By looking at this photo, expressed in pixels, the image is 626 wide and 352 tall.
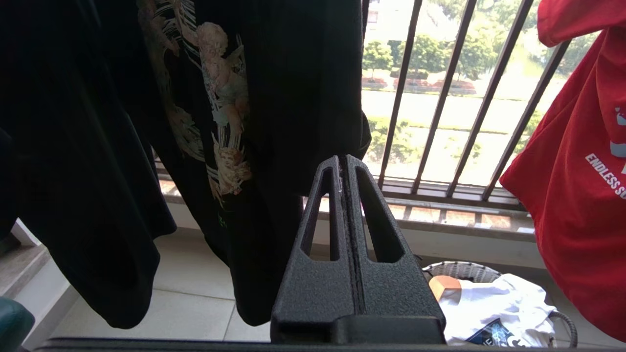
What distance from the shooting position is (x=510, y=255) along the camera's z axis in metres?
1.253

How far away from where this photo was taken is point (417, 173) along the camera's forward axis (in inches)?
46.75

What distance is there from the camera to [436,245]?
126.4cm

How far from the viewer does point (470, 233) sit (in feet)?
3.878

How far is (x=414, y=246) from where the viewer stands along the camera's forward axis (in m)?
1.277

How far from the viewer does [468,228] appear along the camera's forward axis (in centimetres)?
116.4

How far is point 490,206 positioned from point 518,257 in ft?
0.877

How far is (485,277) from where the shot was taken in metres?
0.936

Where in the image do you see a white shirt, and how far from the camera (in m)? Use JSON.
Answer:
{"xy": [493, 308], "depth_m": 0.818}

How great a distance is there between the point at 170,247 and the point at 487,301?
127.6 centimetres

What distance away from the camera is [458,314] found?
32.28 inches

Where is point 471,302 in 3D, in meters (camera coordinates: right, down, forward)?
(0.428, 0.322, 0.839)

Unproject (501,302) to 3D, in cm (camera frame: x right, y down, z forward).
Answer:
(50.9, 32.3, 83.7)

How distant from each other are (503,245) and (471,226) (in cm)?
18.0
